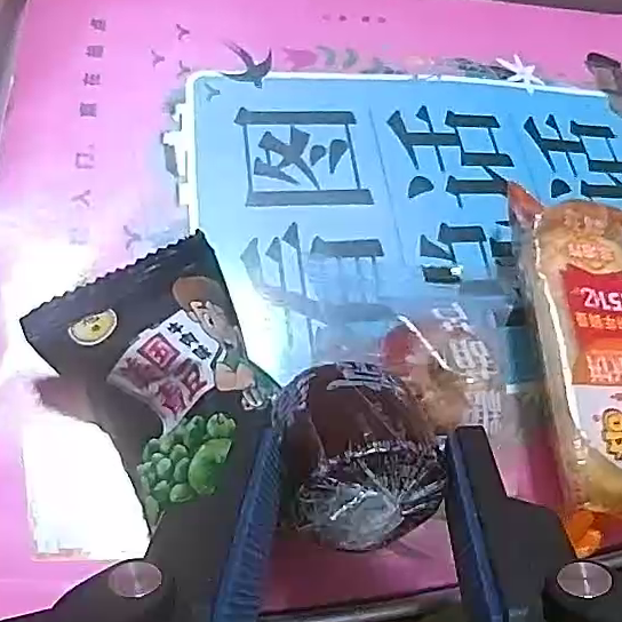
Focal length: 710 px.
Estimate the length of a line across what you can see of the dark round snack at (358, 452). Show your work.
Actual size ~ 3.4 cm
Edge pixels: (349, 363), (368, 550)
Size in the image = sqrt((368 - 349)**2 + (550 - 363)**2) = 188 px
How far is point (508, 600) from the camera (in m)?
0.08
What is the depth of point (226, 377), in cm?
14.4
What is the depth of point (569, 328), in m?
0.17
